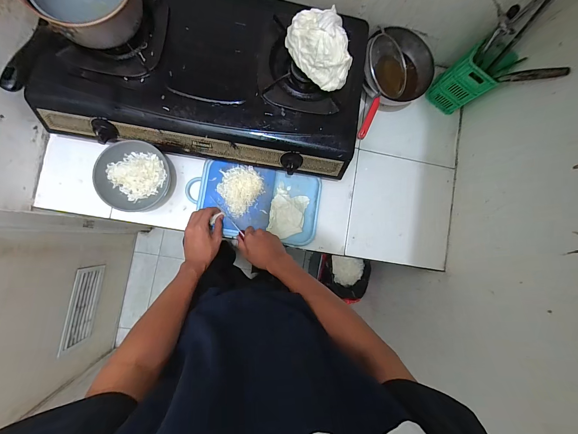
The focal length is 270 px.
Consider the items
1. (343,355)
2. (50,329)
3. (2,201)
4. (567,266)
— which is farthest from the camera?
(50,329)

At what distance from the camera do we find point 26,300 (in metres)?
0.780

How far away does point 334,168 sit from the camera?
2.153 ft

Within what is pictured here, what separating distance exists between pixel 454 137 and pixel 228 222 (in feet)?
2.236

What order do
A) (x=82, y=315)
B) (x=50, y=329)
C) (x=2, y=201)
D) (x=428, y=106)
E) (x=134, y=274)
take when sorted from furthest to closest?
(x=134, y=274) → (x=82, y=315) → (x=50, y=329) → (x=428, y=106) → (x=2, y=201)

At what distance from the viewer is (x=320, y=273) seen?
1180 millimetres

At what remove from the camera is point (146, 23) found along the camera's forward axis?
0.575 metres

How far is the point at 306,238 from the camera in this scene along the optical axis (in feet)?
2.284

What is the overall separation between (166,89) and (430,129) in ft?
2.282

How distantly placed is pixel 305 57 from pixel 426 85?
1.137 feet

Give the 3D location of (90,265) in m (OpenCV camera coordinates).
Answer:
(-0.765, 0.186, 1.029)

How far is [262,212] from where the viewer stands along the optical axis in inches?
26.60

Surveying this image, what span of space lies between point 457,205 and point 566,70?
345 millimetres

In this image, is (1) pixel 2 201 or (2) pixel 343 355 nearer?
(2) pixel 343 355

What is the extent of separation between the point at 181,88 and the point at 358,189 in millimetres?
493

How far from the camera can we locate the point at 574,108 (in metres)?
0.478

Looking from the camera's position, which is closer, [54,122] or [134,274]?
[54,122]

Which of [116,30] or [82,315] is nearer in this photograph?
[116,30]

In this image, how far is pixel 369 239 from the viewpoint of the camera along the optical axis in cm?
73.5

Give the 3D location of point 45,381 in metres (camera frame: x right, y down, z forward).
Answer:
(-0.813, 0.550, 0.890)

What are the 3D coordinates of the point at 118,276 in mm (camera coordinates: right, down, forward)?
(-814, 283, 1270)

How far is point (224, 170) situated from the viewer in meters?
0.666

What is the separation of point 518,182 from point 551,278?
20.4cm
